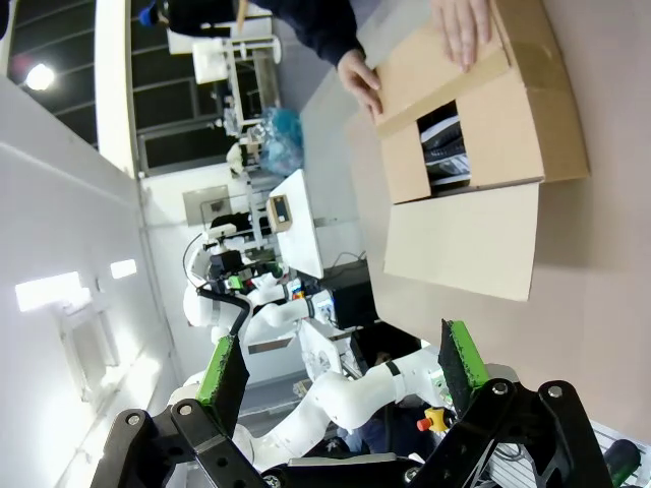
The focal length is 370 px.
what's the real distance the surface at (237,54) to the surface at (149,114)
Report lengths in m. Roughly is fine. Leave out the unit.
1.7
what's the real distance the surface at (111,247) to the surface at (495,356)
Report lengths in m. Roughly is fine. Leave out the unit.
3.7
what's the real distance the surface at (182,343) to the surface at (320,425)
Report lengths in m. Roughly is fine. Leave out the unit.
4.6
